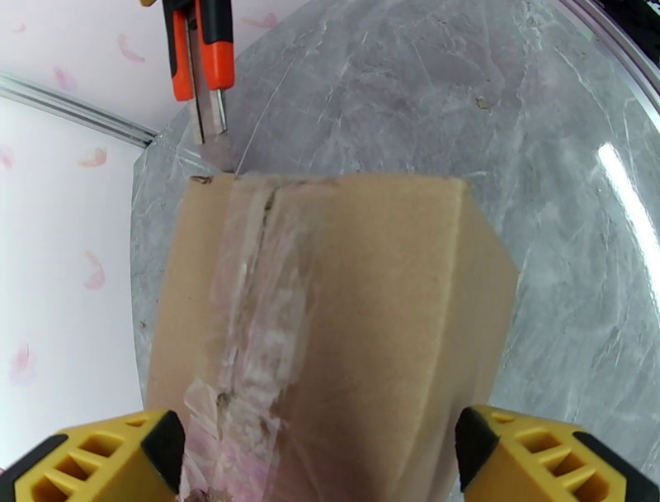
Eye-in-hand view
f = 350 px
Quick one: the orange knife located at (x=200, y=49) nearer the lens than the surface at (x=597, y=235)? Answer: yes
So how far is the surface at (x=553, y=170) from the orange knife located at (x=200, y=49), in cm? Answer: ~23.1 centimeters
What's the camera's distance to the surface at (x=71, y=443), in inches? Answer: ~2.2 inches
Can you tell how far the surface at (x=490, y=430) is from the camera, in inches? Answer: ~2.8 inches
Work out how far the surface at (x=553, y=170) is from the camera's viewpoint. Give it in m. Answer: ~0.198 meters
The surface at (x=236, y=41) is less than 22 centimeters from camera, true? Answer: no
